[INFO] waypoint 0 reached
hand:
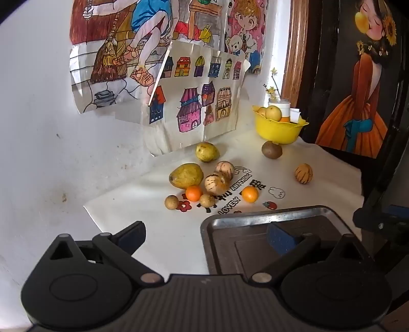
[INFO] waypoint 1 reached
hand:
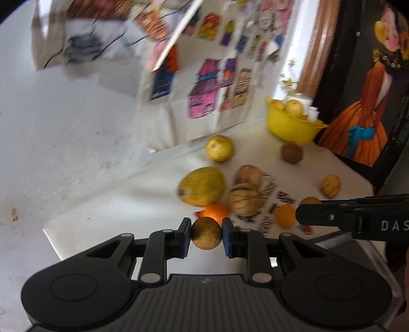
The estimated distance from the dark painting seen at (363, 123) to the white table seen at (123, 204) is 46.7 inches.
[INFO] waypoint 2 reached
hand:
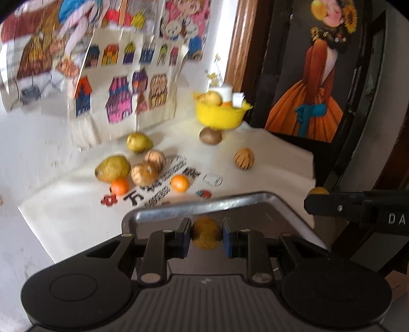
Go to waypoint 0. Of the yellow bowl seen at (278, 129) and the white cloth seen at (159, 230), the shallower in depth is the white cloth.
